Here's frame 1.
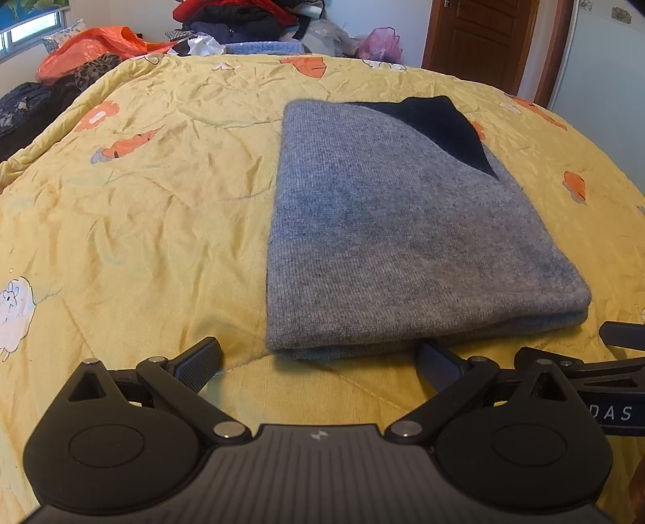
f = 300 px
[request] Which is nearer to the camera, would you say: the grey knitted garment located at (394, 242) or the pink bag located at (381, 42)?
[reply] the grey knitted garment
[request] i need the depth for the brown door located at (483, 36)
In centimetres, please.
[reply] about 156.0 centimeters
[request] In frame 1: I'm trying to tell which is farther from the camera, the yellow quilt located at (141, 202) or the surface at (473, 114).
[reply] the surface at (473, 114)
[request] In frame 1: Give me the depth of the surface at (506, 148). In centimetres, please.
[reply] about 33.6 centimeters
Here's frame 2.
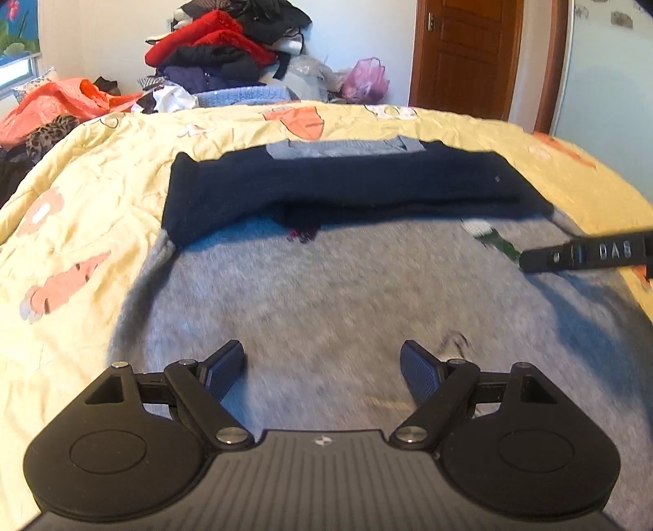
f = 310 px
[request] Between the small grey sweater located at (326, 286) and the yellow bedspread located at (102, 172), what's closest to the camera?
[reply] the small grey sweater
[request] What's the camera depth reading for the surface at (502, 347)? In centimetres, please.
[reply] about 15.3 centimeters
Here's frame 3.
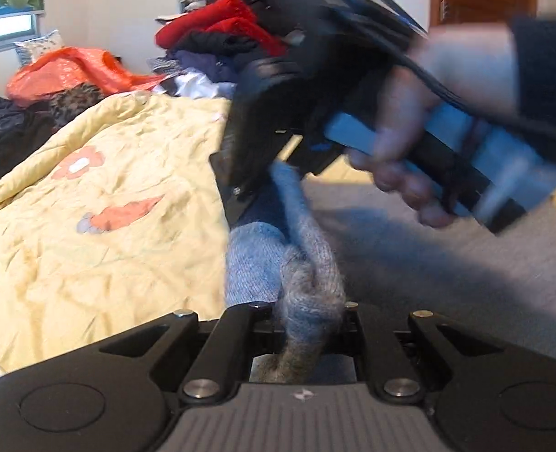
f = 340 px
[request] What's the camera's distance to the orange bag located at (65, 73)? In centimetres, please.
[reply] about 73.0 centimeters
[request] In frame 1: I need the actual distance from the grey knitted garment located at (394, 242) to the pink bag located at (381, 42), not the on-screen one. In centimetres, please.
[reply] about 206.1 centimeters
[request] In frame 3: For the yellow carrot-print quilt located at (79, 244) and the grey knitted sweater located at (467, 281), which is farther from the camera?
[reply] the yellow carrot-print quilt
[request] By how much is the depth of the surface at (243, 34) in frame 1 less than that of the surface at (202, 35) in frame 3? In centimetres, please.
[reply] 29.3 centimeters
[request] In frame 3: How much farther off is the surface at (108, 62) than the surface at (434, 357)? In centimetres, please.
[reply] about 72.6 centimeters
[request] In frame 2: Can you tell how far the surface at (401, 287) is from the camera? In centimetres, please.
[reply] about 18.8 centimeters
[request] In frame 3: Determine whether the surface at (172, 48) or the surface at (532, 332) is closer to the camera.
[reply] the surface at (532, 332)
